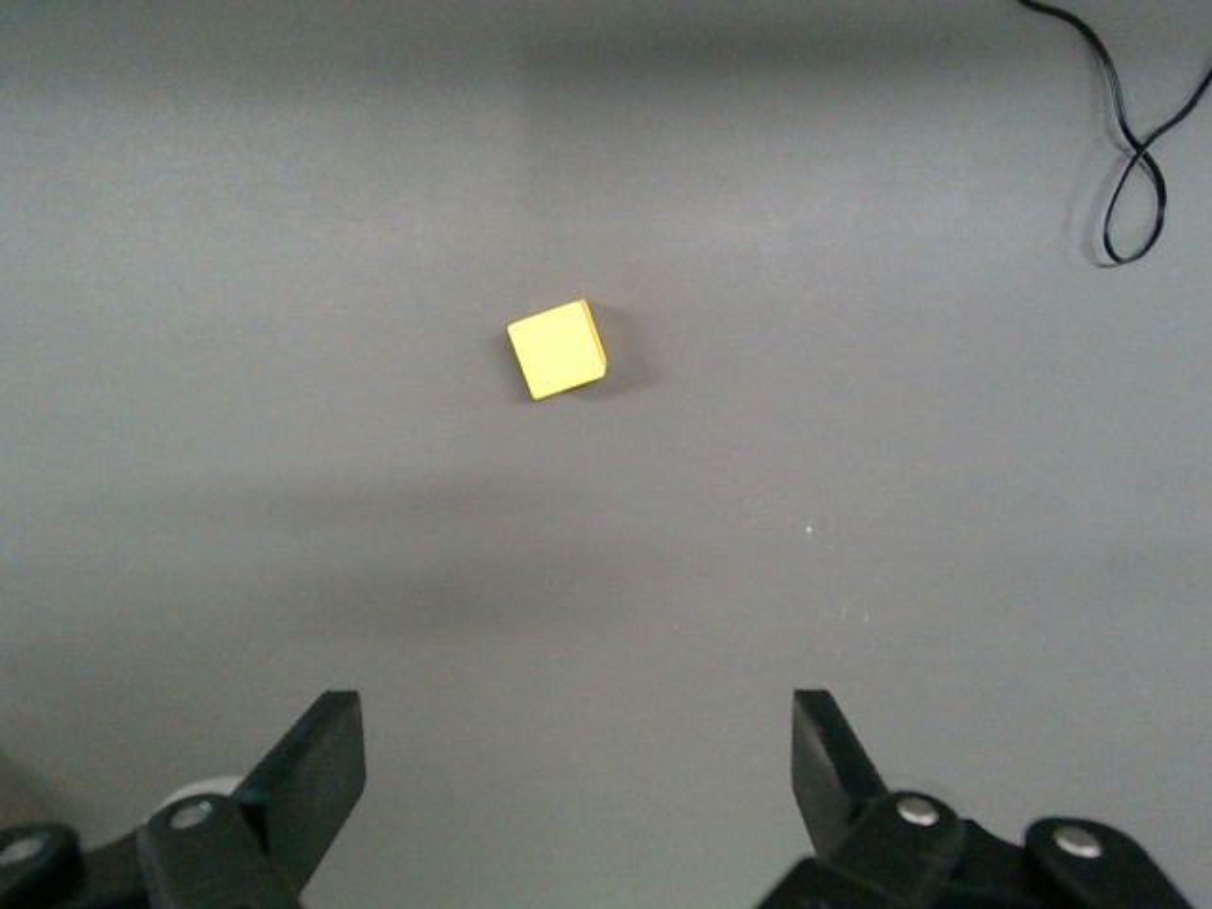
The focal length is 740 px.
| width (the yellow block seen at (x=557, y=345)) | 5cm |
